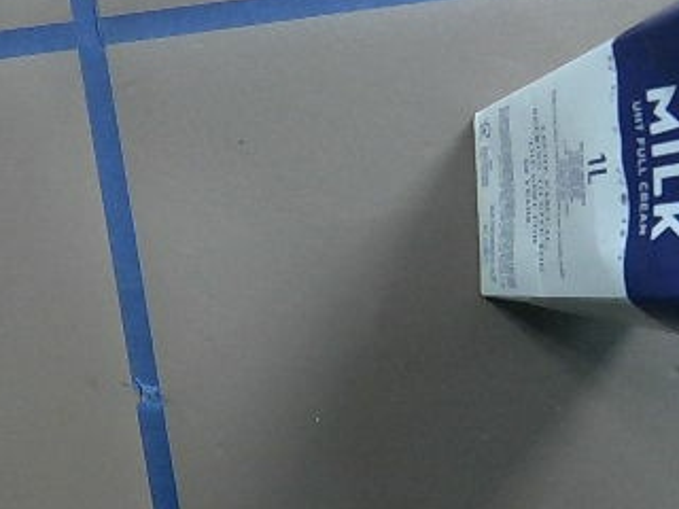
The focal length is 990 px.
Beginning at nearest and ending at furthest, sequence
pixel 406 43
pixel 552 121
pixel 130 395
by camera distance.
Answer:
pixel 552 121, pixel 130 395, pixel 406 43

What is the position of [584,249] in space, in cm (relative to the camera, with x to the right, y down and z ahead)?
(7.1, -0.1, 29.9)

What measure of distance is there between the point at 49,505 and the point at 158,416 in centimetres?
5.2

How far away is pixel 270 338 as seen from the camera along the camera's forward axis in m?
0.370

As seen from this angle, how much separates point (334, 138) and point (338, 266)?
0.048m

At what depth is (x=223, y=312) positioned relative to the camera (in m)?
0.367

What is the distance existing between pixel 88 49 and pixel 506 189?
158mm

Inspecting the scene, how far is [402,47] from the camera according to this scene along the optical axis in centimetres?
38.3

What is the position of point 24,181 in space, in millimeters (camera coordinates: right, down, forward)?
(-115, -27, 355)

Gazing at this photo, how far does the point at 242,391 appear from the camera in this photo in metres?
0.368

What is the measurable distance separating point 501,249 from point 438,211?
3.3cm

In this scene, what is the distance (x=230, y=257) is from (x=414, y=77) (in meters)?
0.097

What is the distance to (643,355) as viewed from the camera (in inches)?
15.67

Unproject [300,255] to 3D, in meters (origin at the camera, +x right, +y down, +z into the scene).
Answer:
(-0.015, 0.000, 0.373)

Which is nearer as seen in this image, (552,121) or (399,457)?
(552,121)

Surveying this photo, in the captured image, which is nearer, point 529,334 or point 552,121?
point 552,121

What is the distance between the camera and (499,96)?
390mm

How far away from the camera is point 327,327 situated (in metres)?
0.374

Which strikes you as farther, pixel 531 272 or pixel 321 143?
pixel 321 143

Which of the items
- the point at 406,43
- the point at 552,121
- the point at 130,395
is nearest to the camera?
the point at 552,121

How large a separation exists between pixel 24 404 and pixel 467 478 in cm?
17.2

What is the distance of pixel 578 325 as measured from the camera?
39.3cm

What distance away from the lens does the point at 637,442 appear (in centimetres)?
39.7
